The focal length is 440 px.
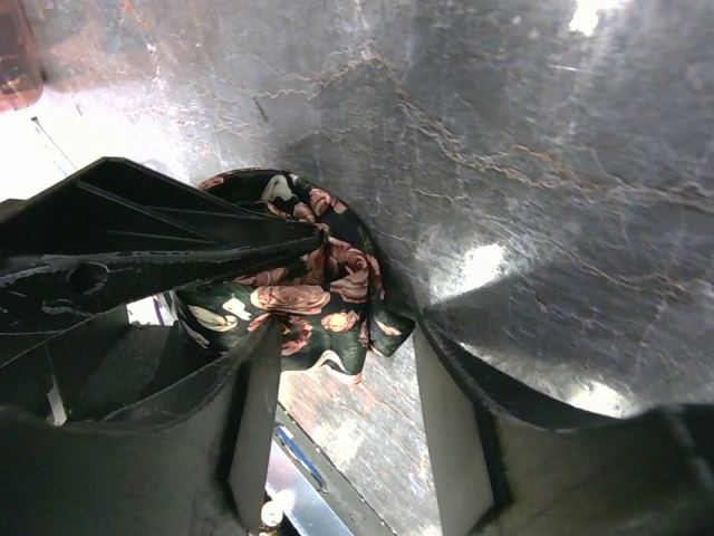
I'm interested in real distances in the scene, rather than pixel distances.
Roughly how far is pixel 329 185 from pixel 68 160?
0.592 m

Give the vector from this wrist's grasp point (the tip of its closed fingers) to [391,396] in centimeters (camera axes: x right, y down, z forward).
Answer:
(1.9, 3.9, 5.4)

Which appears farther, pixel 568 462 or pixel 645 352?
pixel 645 352

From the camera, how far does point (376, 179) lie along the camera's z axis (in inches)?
5.16

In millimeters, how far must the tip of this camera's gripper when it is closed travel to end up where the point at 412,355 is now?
34

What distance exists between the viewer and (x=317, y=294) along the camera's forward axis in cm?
13.4

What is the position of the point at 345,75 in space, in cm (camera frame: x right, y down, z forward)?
(-0.3, -5.3, 11.8)

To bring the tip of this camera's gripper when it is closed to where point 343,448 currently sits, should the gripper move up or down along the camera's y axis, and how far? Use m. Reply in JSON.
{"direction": "down", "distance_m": 0.108}

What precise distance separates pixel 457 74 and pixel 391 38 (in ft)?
0.065

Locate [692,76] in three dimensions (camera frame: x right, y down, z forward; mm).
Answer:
(51, -29, 65)

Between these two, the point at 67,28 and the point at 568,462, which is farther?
the point at 67,28

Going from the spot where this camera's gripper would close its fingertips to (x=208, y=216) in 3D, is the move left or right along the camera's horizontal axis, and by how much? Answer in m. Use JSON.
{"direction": "left", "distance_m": 0.051}

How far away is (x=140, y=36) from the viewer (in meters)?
0.205

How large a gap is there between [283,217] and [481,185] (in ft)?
0.273

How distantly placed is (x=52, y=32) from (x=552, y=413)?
40.4 cm

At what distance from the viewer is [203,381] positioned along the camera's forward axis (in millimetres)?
91

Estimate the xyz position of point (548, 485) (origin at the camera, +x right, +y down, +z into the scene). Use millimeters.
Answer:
(24, 27, 54)

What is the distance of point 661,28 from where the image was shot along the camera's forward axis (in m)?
0.065

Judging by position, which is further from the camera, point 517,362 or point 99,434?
point 517,362

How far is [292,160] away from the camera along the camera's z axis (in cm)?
16.1

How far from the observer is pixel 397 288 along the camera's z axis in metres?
0.153

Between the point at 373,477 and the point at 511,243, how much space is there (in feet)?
0.782

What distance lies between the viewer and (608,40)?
2.75 inches

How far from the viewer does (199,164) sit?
0.234 metres

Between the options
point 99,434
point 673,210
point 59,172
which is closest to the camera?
point 99,434

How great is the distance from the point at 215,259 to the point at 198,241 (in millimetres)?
15

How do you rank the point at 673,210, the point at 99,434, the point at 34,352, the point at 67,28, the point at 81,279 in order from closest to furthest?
the point at 99,434 → the point at 673,210 → the point at 81,279 → the point at 34,352 → the point at 67,28
